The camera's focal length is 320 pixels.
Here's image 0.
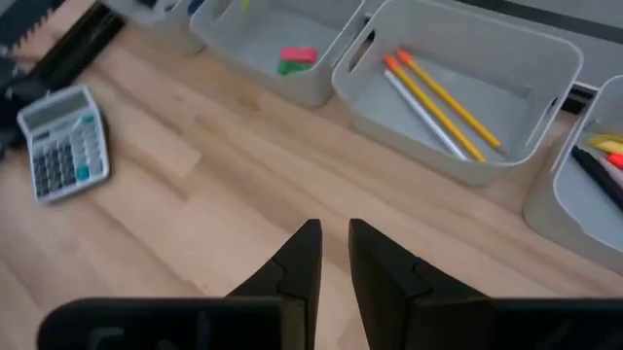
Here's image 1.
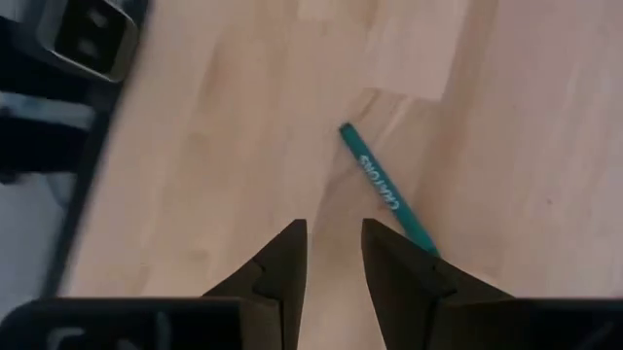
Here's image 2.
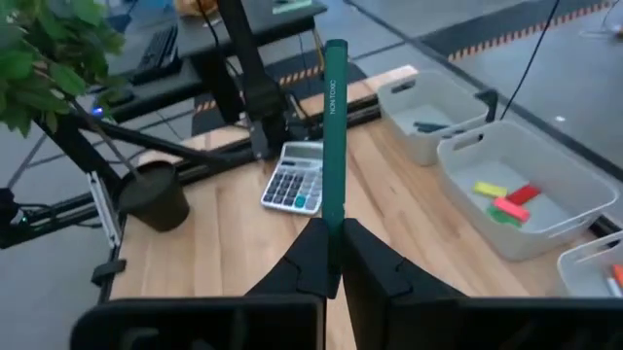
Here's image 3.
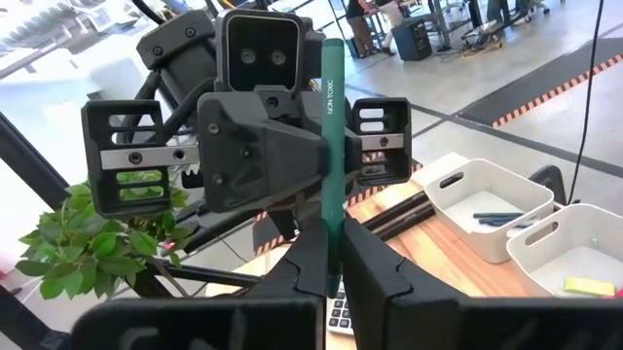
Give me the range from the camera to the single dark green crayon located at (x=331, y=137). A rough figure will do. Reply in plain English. As far as I can tell, the single dark green crayon located at (x=331, y=137) is 11 centimeters from the camera.
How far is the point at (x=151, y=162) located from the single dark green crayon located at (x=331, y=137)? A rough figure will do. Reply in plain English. Going straight from the point at (x=151, y=162) to the single dark green crayon located at (x=331, y=137) covers 10 centimeters.
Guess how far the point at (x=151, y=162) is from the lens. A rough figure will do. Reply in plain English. The point at (x=151, y=162) has a depth from the camera of 16 centimeters.
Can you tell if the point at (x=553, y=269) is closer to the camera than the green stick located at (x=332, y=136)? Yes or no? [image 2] No
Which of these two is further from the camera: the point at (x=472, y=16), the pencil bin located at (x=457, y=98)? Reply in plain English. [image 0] Out of the point at (x=472, y=16) and the pencil bin located at (x=457, y=98), the one further from the camera is the pencil bin located at (x=457, y=98).
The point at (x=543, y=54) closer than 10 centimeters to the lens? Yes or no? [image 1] No
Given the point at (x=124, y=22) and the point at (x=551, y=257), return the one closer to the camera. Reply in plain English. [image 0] Measured from the camera, the closer of the point at (x=124, y=22) and the point at (x=551, y=257) is the point at (x=551, y=257).
